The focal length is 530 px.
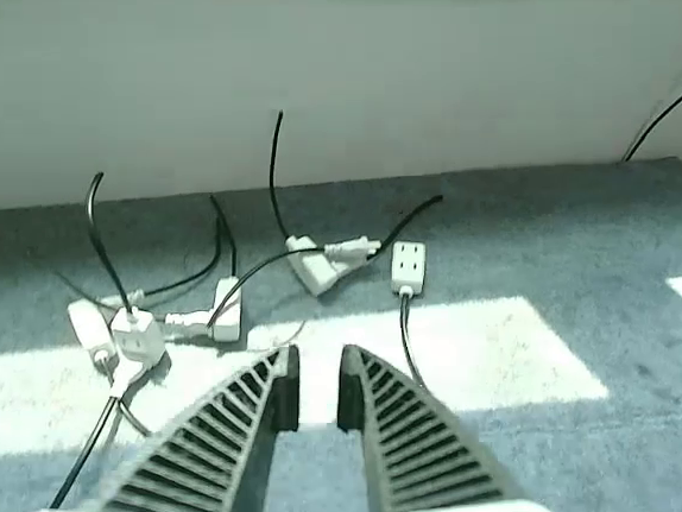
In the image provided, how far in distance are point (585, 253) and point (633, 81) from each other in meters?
0.190

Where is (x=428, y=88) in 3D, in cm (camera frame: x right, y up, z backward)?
(8.4, 16.2, -51.8)

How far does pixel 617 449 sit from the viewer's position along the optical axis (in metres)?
0.397

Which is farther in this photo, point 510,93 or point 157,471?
point 510,93

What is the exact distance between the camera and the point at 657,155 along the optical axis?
0.638 metres

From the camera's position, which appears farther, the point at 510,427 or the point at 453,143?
the point at 453,143

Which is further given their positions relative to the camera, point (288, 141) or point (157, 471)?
point (288, 141)

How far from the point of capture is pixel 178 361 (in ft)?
1.425

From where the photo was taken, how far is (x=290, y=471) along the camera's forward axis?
0.378m

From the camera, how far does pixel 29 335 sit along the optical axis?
0.447 metres

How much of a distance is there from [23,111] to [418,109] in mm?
361

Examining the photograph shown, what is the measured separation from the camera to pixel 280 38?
0.454 meters

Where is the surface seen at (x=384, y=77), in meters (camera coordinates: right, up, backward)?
(0.040, 0.167, -0.500)

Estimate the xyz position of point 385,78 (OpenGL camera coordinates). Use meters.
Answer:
(0.042, 0.166, -0.502)

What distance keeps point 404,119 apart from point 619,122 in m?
0.249

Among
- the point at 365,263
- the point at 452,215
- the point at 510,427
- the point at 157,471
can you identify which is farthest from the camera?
the point at 452,215

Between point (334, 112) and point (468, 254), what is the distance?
19.1cm

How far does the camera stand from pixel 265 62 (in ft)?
1.541

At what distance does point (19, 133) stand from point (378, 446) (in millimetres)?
507

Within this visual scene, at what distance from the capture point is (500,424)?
0.406 meters

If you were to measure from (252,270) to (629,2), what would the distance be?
1.357ft

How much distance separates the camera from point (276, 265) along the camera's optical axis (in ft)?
1.656

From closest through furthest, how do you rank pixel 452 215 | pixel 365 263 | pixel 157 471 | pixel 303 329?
pixel 157 471 < pixel 303 329 < pixel 365 263 < pixel 452 215
